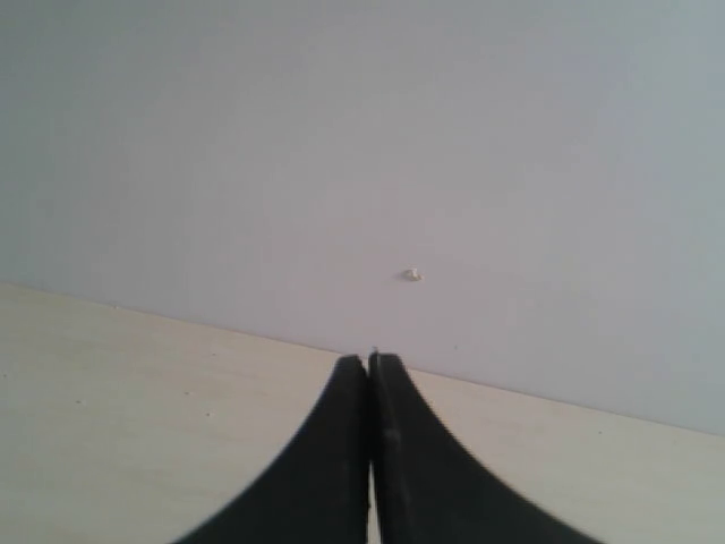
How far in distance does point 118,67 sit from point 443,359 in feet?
1.602

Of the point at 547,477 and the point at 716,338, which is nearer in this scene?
the point at 547,477

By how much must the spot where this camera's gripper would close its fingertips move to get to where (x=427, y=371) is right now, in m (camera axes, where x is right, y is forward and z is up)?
(0.082, 0.576, -0.123)

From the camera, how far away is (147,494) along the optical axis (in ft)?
1.320

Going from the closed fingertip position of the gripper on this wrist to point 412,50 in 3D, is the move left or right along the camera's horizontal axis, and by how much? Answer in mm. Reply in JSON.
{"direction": "right", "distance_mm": 51}

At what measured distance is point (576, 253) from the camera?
638mm

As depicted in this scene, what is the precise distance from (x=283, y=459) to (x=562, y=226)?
60.0 centimetres

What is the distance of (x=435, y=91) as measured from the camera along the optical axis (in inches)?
22.67

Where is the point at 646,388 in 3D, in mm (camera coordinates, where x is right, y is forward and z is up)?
(355, 700, -176)

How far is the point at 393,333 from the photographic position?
0.677 meters

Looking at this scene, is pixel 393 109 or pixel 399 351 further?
pixel 399 351

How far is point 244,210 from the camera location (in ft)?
2.044

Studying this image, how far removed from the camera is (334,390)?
0.324ft

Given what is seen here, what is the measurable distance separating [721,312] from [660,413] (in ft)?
0.490

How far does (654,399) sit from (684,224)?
0.756 ft

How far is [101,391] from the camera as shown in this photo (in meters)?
0.504

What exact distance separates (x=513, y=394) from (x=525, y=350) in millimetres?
64

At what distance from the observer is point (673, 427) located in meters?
0.731

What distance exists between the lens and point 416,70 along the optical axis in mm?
569

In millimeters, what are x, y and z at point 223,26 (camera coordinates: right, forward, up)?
(-135, 556, 218)

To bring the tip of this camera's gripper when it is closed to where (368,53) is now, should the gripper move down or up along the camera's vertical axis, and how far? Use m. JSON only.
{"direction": "up", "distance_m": 0.226}

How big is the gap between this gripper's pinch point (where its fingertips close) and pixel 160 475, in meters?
0.368

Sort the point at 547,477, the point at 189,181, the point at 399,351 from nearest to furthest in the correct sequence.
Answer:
1. the point at 547,477
2. the point at 189,181
3. the point at 399,351

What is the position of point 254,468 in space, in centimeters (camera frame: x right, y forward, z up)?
(-8.6, 45.6, -18.0)

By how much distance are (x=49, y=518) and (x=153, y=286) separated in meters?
0.325

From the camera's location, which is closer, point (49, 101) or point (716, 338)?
point (49, 101)

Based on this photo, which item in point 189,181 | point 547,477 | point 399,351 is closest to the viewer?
point 547,477
